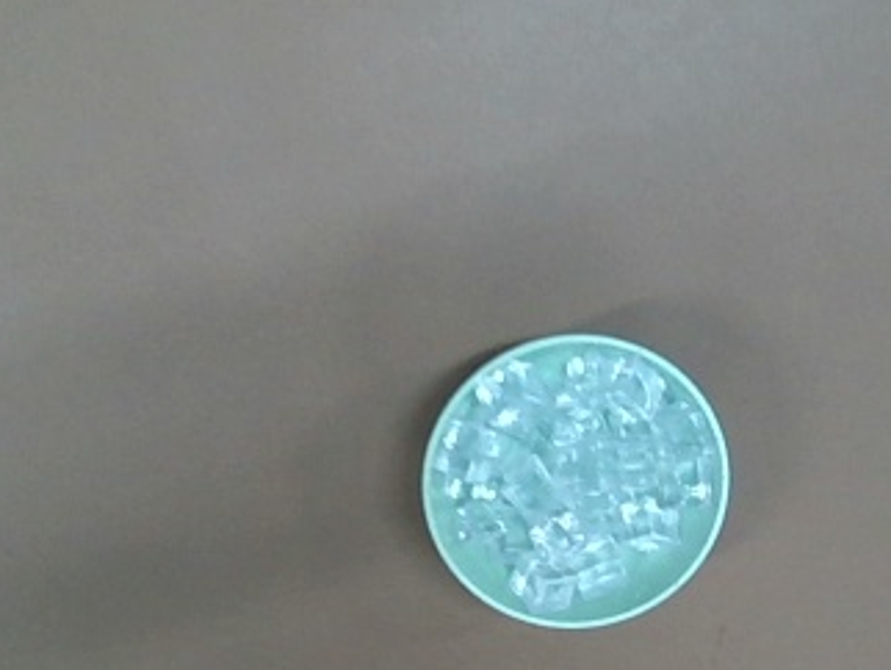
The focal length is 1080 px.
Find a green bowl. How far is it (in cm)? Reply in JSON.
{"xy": [657, 577], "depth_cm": 49.0}
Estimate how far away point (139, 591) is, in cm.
52.4
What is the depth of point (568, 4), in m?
0.47
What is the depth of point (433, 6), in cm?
46.9
